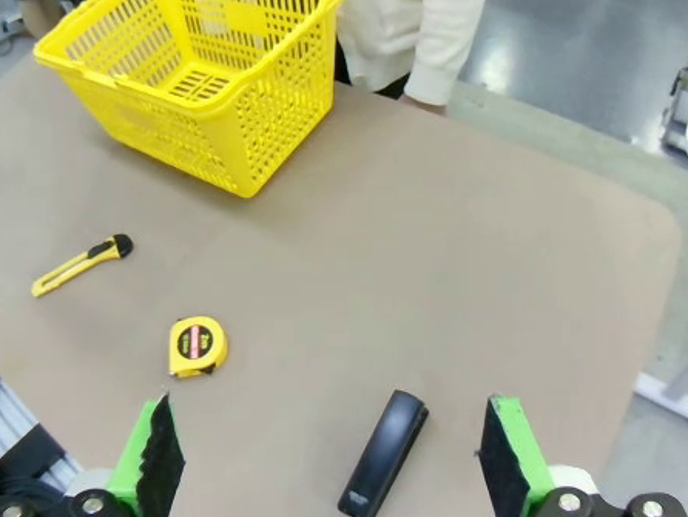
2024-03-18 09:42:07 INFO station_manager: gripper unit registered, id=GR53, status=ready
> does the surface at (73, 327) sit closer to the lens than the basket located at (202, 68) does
Yes.
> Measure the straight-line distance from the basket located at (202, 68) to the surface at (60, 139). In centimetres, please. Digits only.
25.4
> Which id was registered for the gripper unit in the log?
GR53
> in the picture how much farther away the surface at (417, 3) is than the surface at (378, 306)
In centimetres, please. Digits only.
17.5
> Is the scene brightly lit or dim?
It is brightly and fairly evenly lit.
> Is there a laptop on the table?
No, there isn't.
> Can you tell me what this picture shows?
A tabletop seen from above a robot gripper holds a yellow plastic basket, a utility knife, a tape measure and a slim black object, with a person in a white top standing on the far side.
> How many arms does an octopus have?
An octopus has eight arms.
